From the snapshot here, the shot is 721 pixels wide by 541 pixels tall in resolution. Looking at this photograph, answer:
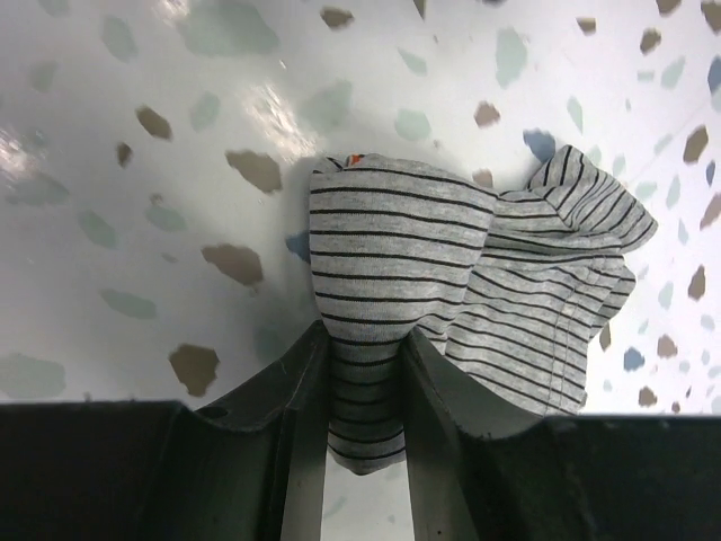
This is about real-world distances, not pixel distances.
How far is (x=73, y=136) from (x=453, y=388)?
119mm

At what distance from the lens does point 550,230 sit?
0.547 ft

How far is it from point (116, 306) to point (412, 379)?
3.72 inches

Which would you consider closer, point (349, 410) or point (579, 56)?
point (349, 410)

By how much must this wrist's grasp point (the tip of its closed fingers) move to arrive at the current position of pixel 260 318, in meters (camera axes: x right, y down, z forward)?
(-0.036, -0.004, 0.004)

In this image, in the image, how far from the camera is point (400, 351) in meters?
0.13

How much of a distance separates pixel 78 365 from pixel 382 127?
0.12 meters

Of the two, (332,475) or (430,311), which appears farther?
(332,475)

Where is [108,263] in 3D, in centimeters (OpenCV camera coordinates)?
(-7.8, -0.4, 13.1)

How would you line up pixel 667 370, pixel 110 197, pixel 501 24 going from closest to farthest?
pixel 110 197, pixel 501 24, pixel 667 370

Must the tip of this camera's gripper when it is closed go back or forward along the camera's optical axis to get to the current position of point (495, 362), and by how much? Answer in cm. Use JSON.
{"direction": "forward", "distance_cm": 2.0}

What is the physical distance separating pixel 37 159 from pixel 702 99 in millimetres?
269

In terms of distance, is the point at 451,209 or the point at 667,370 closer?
the point at 451,209

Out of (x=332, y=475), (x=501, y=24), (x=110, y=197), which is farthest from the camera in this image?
(x=332, y=475)

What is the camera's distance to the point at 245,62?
131 mm

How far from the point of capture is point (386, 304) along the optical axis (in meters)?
0.13

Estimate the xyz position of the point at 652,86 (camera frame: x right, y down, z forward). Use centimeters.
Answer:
(12.6, -8.5, 19.4)

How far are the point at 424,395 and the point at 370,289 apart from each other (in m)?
0.04

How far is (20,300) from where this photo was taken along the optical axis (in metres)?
0.12

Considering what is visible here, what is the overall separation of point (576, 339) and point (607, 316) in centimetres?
2.2

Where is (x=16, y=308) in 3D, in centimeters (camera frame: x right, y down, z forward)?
(-10.1, 0.9, 12.5)

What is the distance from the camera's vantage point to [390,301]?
0.416ft

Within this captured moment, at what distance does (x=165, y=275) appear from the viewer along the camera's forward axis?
138 mm

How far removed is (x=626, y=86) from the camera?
0.19 metres

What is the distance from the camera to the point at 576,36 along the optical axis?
0.567 feet

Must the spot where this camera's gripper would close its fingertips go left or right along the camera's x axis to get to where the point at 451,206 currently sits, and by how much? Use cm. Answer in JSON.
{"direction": "right", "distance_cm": 2.6}

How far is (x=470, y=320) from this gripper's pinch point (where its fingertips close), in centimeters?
4.1
